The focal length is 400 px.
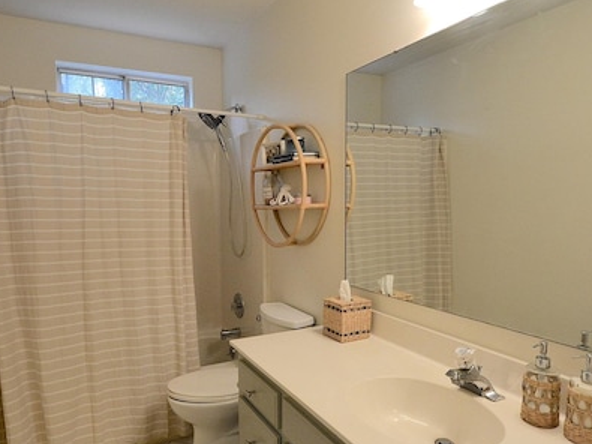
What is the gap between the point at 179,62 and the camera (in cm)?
299

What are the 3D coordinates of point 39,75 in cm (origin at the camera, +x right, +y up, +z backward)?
(-164, 93, -262)

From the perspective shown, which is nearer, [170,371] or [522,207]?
[522,207]

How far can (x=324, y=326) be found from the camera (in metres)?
1.62

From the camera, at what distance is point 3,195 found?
6.14ft

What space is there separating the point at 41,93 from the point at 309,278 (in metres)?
1.57

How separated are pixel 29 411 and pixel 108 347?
455 mm

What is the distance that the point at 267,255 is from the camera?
2447mm

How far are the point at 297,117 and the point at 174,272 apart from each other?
1.08 m

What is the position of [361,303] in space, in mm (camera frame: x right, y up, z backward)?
(255, -322, -1561)

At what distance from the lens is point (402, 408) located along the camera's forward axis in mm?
1197

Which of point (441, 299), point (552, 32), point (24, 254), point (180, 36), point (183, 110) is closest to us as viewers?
point (552, 32)

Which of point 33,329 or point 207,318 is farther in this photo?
point 207,318

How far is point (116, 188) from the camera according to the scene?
212 centimetres

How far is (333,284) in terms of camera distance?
184 centimetres

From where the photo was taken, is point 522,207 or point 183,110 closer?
point 522,207

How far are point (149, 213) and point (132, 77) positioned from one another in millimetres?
1313

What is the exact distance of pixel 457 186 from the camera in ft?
4.31

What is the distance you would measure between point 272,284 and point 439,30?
5.19 feet

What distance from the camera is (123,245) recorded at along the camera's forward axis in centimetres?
214

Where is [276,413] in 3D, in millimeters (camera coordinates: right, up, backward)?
(-62, -596, -1224)

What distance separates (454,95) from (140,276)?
1755 millimetres

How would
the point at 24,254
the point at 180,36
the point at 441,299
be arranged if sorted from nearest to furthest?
the point at 441,299, the point at 24,254, the point at 180,36
